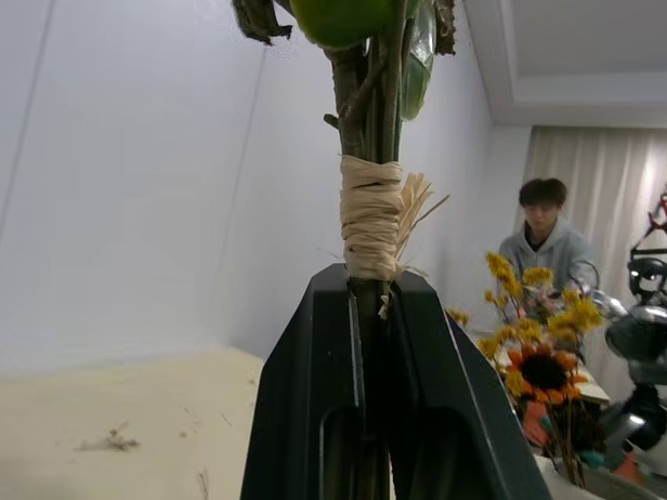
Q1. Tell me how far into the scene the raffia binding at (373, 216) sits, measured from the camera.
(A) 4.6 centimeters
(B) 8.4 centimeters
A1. B

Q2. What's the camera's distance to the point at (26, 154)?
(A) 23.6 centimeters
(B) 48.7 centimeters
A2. B

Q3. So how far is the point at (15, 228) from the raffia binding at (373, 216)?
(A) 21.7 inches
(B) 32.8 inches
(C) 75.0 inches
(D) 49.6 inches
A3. A

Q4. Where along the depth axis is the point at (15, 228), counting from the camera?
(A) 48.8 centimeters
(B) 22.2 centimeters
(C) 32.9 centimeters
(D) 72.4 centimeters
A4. A

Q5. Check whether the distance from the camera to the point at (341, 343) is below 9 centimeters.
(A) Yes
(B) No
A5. A

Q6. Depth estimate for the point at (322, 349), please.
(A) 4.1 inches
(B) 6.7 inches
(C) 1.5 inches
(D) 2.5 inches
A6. D

